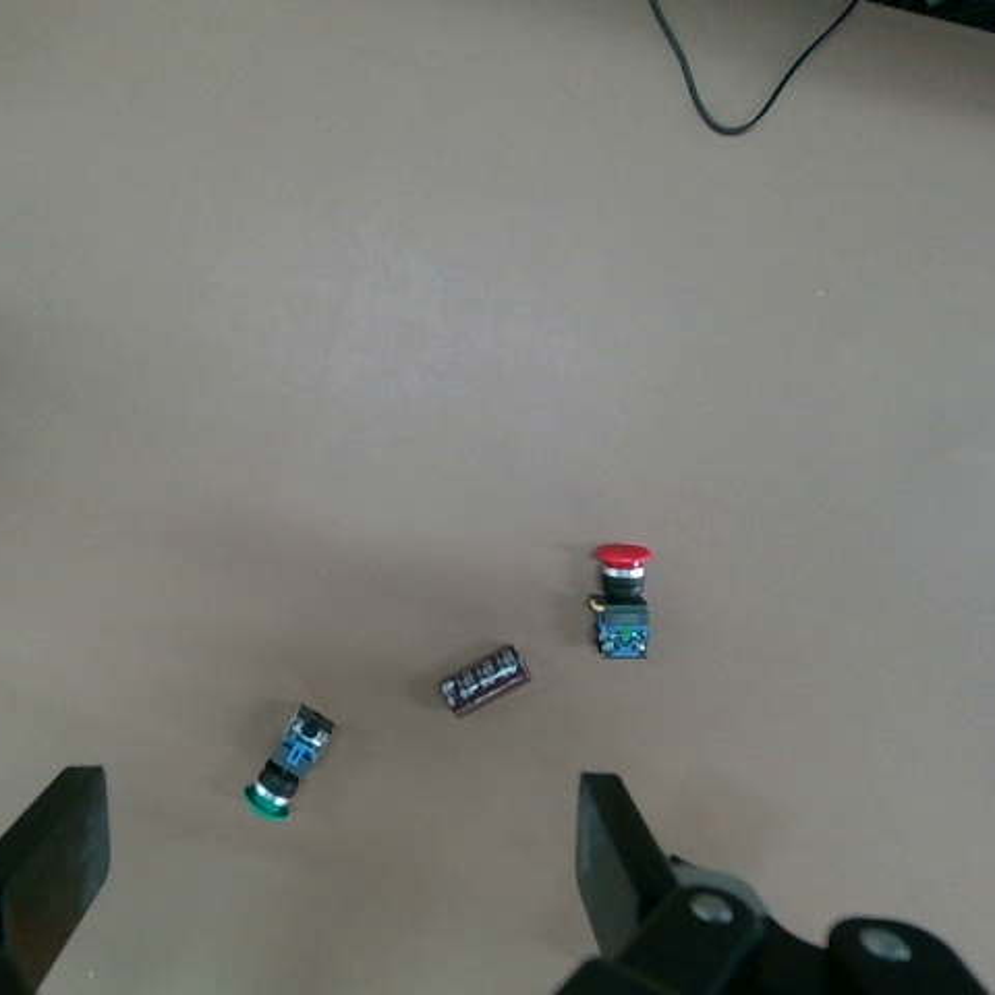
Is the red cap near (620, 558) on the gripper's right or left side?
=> Right
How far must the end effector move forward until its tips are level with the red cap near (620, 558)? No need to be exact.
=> About 0.41 meters
